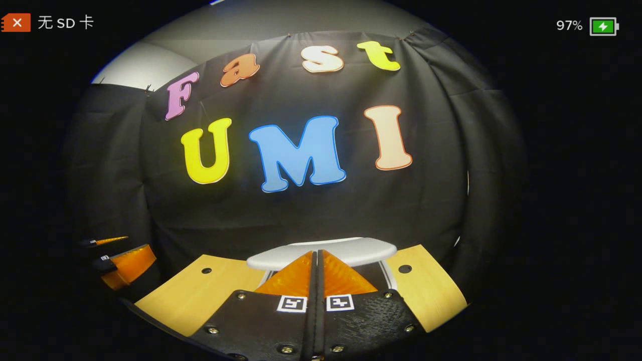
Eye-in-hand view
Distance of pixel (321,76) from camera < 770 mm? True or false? True.
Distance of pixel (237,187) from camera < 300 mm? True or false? False.
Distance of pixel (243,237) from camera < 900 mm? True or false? True.
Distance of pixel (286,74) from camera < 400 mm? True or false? False.
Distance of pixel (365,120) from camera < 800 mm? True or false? True.
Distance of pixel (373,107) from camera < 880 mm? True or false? True.
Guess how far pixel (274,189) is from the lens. 598 mm.
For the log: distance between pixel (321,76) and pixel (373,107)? 257 mm.
